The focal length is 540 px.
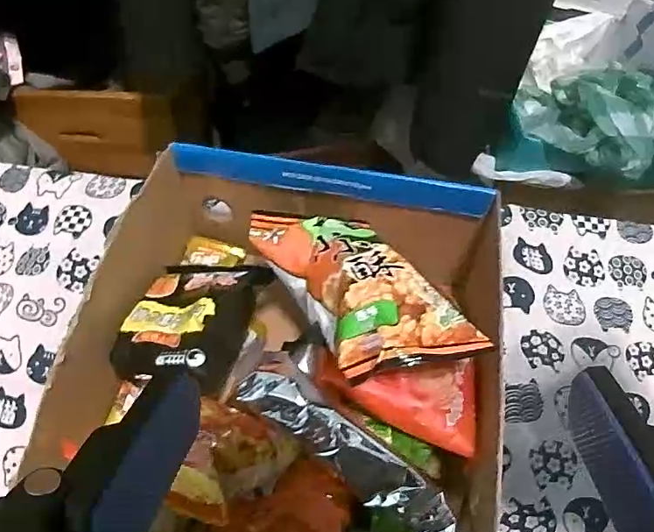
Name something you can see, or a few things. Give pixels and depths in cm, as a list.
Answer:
- cat-print tablecloth (648, 301): 41.3 cm
- black-yellow bag (184, 327): 29.6 cm
- orange-green bag (376, 292): 24.7 cm

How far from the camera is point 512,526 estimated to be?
29.8 centimetres

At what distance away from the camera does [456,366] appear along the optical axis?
0.291 meters

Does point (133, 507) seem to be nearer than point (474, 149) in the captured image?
Yes

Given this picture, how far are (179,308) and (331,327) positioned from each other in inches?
3.87

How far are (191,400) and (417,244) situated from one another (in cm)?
28.7

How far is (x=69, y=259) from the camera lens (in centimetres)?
42.6

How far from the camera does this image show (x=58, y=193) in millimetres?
461

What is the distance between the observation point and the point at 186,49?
0.600 metres

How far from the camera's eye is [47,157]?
2.849 feet

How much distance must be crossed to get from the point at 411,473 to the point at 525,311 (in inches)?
7.53

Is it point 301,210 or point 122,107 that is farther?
point 122,107

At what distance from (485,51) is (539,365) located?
0.299m

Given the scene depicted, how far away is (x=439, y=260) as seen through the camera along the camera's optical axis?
0.388 metres

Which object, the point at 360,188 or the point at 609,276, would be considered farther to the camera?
the point at 609,276

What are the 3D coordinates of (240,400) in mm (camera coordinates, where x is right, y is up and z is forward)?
(-42, -64, 248)

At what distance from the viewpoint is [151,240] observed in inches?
13.70

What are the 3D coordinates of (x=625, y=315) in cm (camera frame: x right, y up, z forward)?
(25.2, -4.7, 40.5)
